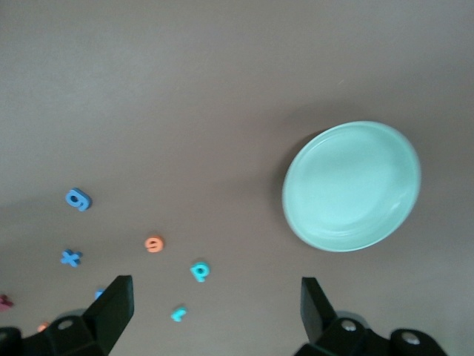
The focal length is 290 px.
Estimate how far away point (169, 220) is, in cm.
44.3
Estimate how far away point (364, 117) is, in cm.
40.3
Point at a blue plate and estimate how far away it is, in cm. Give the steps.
Pixel: (351, 187)
Endpoints: (286, 219), (415, 154)
Apparent span = sqrt((415 - 286)**2 + (219 - 154)**2) = 144 px
Physical span ~ 20.2 cm
Depth = focal length * physical span / apparent span = 290 * 20.2 / 144 = 40.7 cm
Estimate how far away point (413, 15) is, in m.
0.363
